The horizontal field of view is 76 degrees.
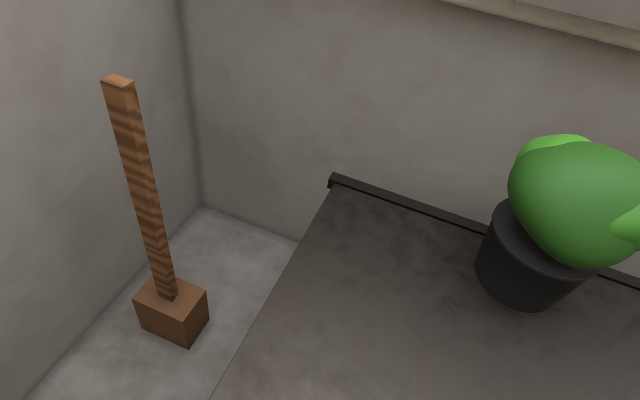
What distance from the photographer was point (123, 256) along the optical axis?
1684mm

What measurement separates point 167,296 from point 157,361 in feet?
0.934

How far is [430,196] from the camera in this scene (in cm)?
159.5

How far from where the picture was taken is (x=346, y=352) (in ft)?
2.960

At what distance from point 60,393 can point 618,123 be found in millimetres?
2017

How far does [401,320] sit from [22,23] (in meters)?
1.147

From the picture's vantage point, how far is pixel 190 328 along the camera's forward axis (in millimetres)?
1558

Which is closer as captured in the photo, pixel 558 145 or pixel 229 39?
pixel 558 145

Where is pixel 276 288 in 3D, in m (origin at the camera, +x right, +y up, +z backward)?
(-0.106, -0.215, -0.997)

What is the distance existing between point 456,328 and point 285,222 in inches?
45.84

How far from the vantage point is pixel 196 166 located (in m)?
1.995

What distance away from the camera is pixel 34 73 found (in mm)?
1050

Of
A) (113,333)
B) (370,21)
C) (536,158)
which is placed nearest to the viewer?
(536,158)

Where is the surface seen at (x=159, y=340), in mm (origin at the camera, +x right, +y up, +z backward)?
(-639, -559, -1634)

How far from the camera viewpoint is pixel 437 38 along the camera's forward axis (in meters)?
1.224

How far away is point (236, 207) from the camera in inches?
82.02

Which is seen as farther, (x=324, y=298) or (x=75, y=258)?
(x=75, y=258)

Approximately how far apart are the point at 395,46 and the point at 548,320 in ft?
2.917

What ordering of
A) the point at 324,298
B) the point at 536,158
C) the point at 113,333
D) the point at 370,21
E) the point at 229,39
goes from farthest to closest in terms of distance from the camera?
the point at 113,333
the point at 229,39
the point at 370,21
the point at 324,298
the point at 536,158

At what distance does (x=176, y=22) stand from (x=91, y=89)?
1.442 ft

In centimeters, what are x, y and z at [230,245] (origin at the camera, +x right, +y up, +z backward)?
(-44.0, -22.3, -201.6)

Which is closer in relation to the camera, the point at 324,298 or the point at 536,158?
the point at 536,158

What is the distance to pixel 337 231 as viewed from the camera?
1155 mm
